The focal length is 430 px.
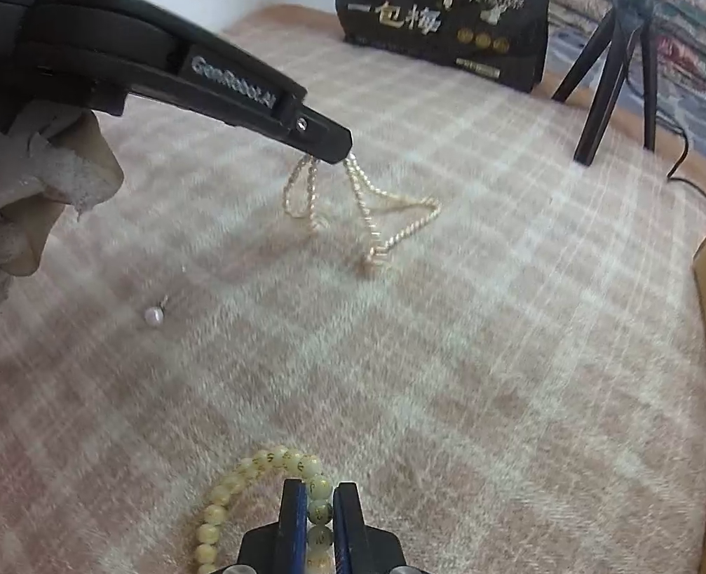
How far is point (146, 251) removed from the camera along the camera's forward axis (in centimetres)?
22.3

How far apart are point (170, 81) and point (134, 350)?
132mm

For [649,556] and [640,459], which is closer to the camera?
[649,556]

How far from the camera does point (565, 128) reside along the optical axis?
1.160 feet

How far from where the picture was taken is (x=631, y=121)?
401mm

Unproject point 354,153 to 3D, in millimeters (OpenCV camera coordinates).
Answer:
(2, -91, 284)

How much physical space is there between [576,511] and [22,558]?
0.229 metres

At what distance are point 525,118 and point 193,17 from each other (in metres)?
0.442

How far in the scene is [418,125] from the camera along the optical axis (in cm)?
31.8

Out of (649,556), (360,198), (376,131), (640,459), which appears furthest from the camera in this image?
(376,131)

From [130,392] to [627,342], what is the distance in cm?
24.2

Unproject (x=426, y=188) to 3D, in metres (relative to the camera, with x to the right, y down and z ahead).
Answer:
(0.045, -0.062, 0.261)

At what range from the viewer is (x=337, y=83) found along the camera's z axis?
1.226 feet

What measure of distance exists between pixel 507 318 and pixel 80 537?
21.0 centimetres

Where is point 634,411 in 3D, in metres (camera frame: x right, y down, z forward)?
(0.133, 0.049, 0.165)

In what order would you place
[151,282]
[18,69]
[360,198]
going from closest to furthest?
[18,69]
[151,282]
[360,198]

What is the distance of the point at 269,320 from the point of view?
19.2cm

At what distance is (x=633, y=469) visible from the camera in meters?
0.146

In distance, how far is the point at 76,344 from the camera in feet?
0.599

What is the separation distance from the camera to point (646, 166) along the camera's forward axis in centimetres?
32.8

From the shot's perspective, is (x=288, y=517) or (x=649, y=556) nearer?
(x=288, y=517)

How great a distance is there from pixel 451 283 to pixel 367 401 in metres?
0.077

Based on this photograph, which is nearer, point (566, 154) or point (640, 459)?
point (640, 459)
